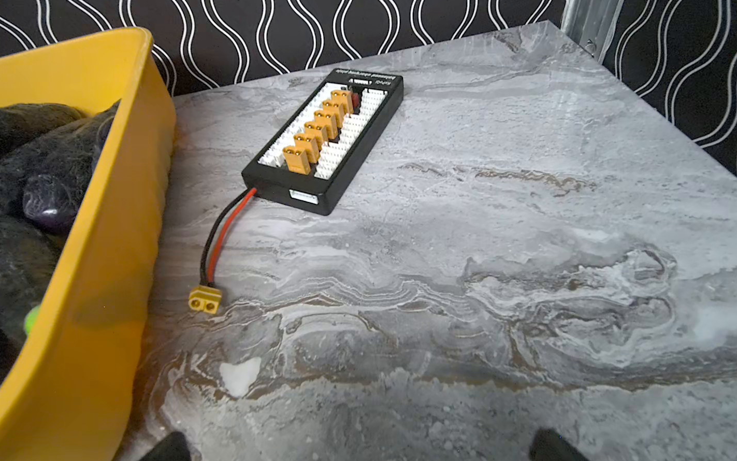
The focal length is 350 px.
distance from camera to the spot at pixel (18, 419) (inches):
3.8
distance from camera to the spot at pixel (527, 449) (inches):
5.3
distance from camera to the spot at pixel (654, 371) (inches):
5.8
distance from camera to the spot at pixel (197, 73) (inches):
15.4
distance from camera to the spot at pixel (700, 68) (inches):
9.8
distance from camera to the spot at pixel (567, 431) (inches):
5.4
